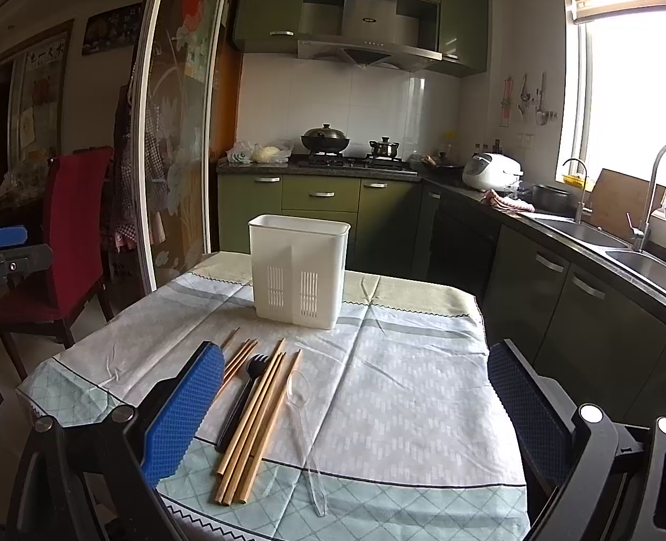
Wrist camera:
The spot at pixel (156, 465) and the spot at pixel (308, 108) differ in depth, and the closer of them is the spot at pixel (156, 465).
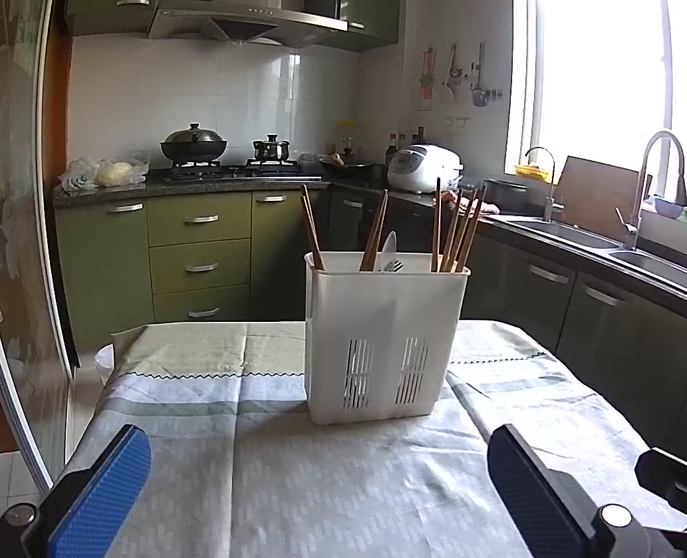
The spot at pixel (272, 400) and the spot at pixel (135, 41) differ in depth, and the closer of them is the spot at pixel (272, 400).
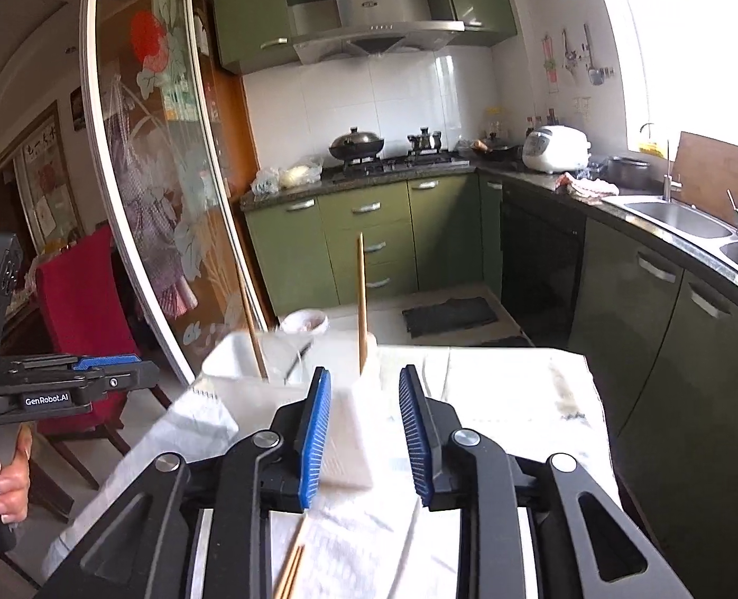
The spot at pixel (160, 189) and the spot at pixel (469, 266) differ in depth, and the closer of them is the spot at pixel (160, 189).
